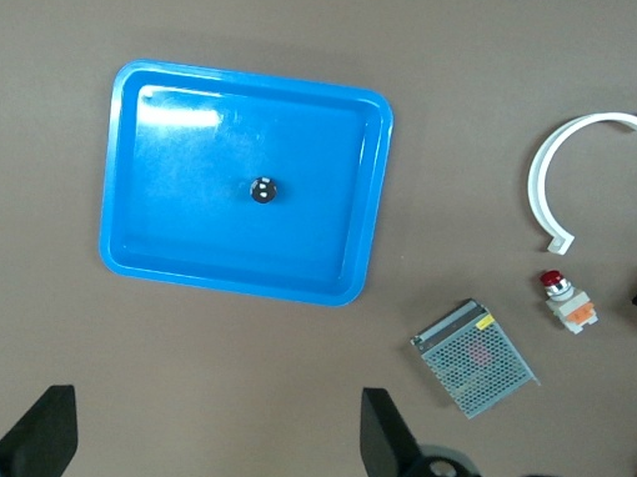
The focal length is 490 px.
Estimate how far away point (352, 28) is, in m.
0.58
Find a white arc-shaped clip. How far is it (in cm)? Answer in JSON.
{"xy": [537, 197], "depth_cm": 58.4}
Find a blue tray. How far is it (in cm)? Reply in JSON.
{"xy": [190, 216], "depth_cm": 61.9}
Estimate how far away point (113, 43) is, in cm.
58.9
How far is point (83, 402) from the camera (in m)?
0.67
